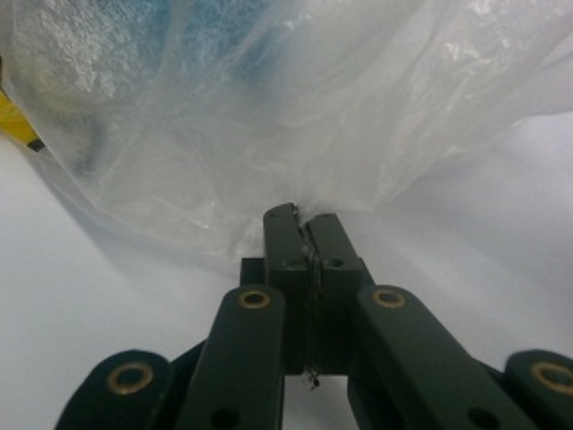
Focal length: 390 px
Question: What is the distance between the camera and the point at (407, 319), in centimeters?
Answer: The depth is 6.7 cm.

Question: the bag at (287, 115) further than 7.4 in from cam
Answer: No

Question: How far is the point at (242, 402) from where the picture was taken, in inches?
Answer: 1.9 in from the camera.

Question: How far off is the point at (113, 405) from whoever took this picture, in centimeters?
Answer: I'd estimate 4.9 cm.

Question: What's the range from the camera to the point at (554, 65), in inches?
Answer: The depth is 4.5 in.

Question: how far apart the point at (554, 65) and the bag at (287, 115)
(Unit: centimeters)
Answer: Looks like 7.7 cm.

